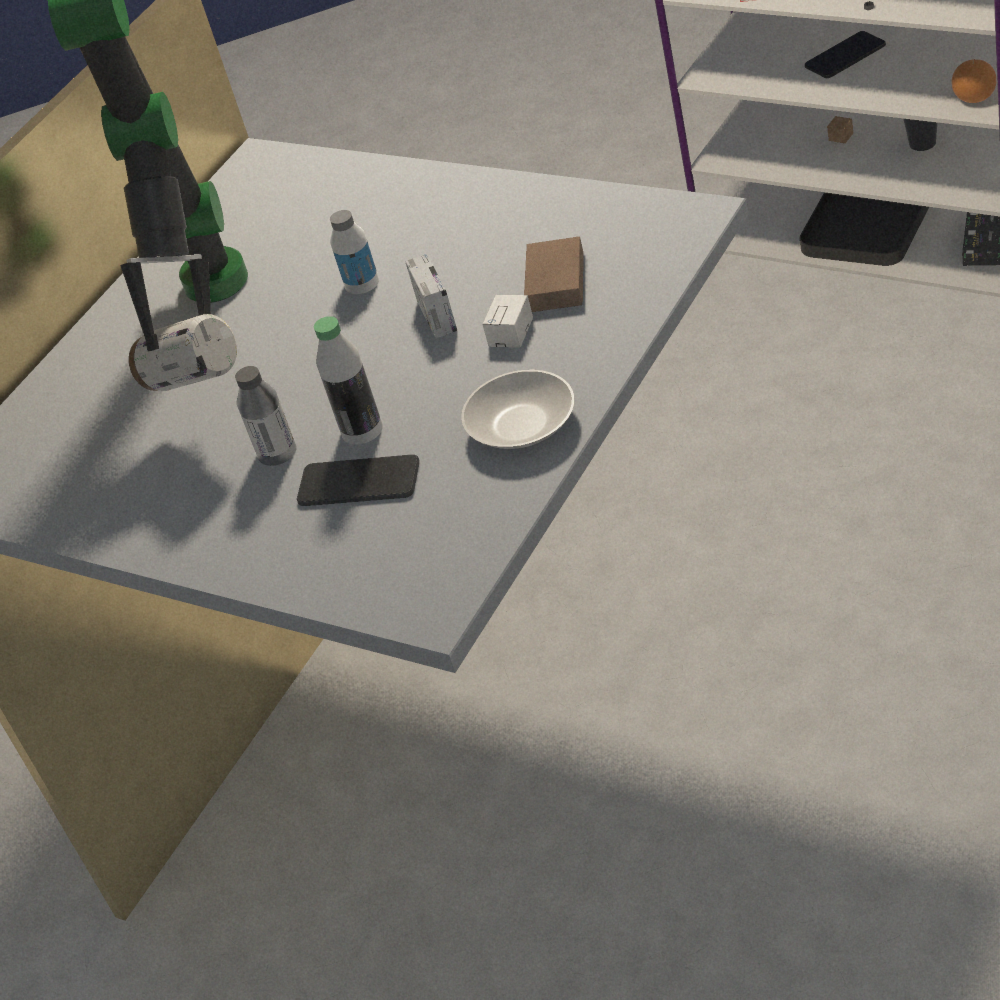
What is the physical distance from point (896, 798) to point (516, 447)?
3.366 ft

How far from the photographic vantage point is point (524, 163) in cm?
446.0

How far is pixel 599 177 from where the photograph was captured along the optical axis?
4.357 meters

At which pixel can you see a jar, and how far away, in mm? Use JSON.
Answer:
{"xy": [184, 354], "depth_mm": 2365}

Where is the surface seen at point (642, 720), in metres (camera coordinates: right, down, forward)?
(0.234, 0.362, 3.203)

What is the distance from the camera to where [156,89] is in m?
2.819

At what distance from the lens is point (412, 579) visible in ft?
7.329

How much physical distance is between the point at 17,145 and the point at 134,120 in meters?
0.279

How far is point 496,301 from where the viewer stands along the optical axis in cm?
251.6

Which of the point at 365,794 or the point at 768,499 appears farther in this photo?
the point at 768,499

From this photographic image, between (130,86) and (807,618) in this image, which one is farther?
(807,618)

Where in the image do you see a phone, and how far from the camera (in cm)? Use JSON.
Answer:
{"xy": [358, 480], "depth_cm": 236.5}

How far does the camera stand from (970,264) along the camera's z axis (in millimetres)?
3850

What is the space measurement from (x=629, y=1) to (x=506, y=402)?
2734mm

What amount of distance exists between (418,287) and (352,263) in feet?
0.469

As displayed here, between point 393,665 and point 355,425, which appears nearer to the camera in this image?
point 355,425

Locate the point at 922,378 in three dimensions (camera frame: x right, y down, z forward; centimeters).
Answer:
(79.1, -22.8, 365.9)

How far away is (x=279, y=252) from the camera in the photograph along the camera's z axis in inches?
109.01

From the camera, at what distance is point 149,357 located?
95.06 inches
